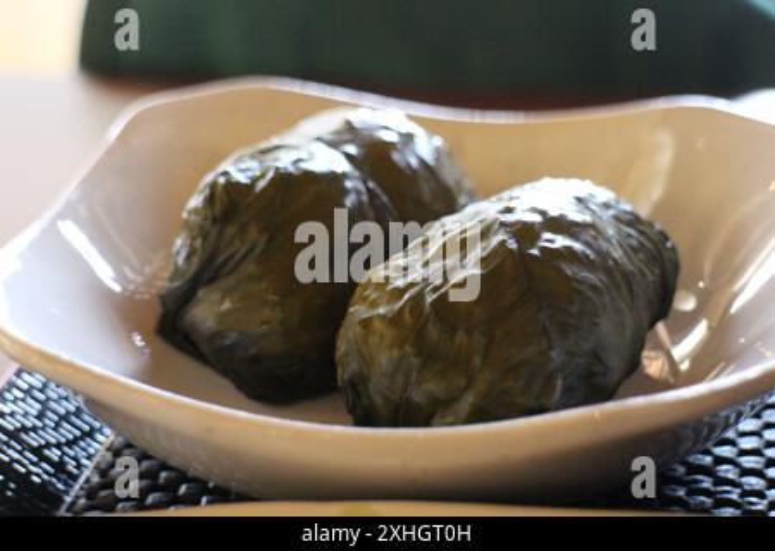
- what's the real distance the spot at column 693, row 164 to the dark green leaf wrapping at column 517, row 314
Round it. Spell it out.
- Eleven centimetres.
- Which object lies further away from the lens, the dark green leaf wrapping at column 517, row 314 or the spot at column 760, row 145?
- The spot at column 760, row 145.
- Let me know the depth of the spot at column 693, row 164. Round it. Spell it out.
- Forty-three centimetres.
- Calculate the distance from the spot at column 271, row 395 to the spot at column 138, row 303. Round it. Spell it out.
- Five centimetres.
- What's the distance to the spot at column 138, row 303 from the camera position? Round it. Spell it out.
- Forty centimetres.
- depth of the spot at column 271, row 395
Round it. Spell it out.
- Thirty-seven centimetres.
